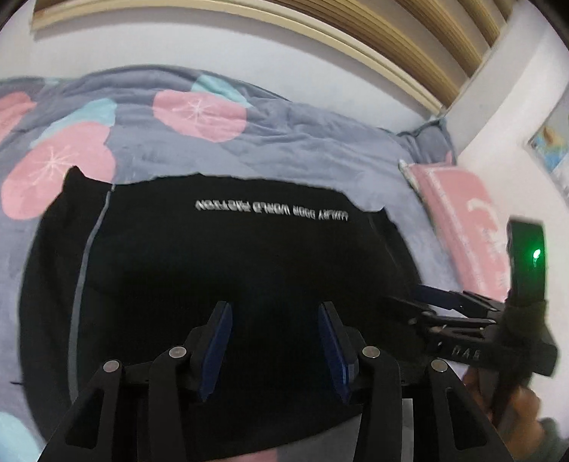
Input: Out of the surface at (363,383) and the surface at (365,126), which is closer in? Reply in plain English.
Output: I'd say the surface at (363,383).
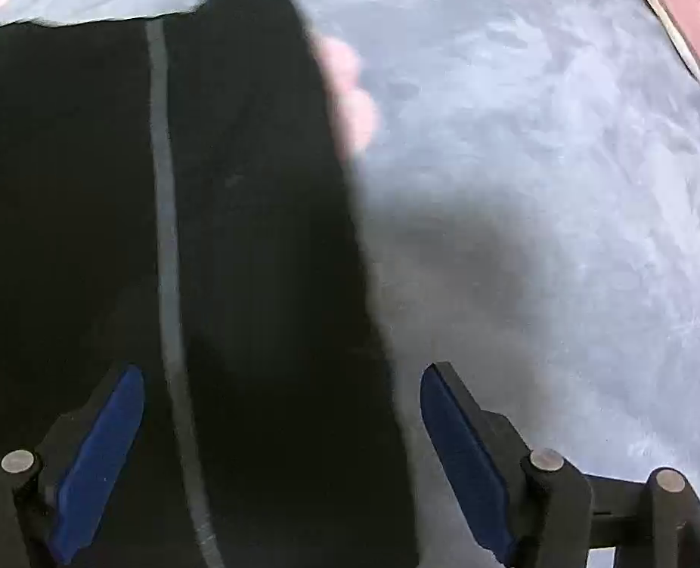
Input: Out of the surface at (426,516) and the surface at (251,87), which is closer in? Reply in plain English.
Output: I'd say the surface at (426,516).
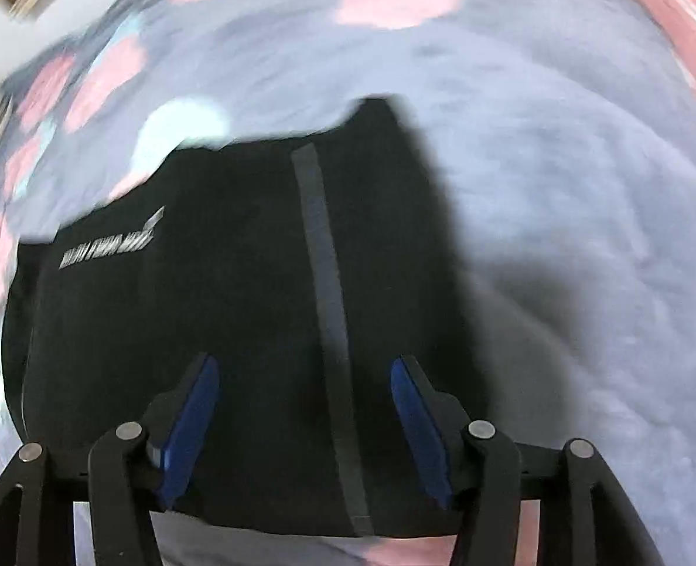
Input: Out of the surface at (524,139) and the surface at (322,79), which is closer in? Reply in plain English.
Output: I'd say the surface at (524,139).
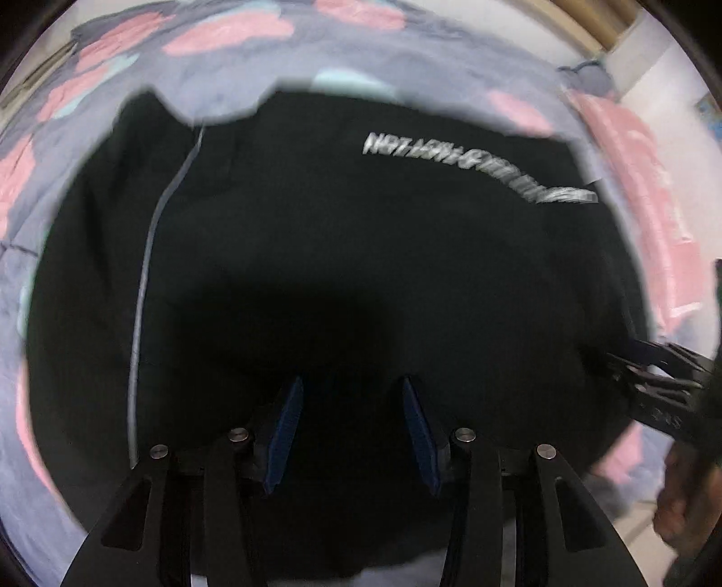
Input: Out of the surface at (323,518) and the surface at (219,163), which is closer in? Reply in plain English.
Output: I'd say the surface at (323,518).
